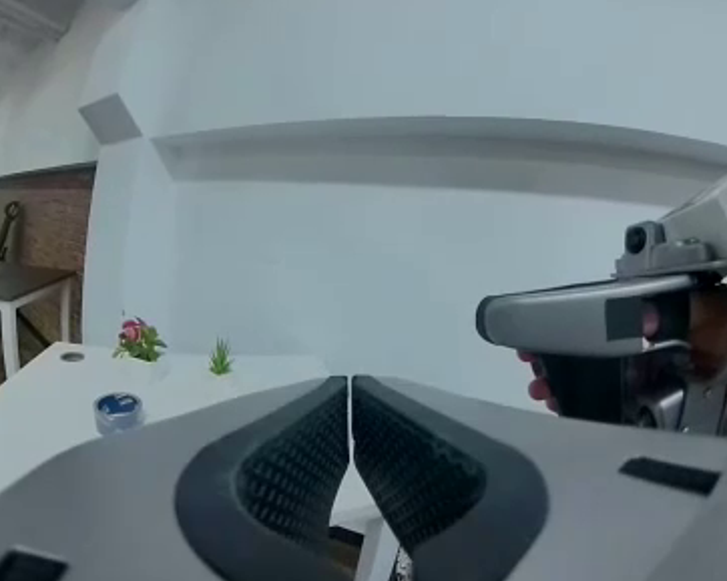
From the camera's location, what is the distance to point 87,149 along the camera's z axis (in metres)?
1.212

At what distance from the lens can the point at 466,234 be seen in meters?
0.836

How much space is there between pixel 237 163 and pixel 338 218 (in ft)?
1.583

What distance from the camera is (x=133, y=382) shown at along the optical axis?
61.3 centimetres

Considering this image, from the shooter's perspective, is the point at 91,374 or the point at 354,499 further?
the point at 91,374

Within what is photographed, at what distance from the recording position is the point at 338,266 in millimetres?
959

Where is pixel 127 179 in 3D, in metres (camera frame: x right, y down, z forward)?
(-0.978, -0.422, 0.993)

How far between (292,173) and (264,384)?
2.237 ft

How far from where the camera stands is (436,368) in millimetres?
901

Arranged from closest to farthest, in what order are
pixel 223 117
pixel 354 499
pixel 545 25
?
pixel 354 499 → pixel 545 25 → pixel 223 117

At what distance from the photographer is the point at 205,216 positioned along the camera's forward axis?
1104mm

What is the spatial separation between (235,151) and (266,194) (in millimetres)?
242

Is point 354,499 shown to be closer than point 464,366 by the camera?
Yes

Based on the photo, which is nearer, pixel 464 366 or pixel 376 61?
pixel 376 61

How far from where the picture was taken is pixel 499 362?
2.788 ft

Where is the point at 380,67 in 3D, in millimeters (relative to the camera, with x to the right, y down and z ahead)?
(55, -619, 704)

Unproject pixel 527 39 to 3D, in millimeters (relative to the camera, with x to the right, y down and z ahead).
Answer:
(457, -651, 588)

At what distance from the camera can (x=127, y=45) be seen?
0.774 metres

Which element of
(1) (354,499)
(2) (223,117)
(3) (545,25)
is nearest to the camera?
(1) (354,499)

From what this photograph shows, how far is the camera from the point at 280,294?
1031mm

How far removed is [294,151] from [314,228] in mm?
289

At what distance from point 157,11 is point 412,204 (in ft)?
4.489

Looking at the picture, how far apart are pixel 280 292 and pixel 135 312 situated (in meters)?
0.683
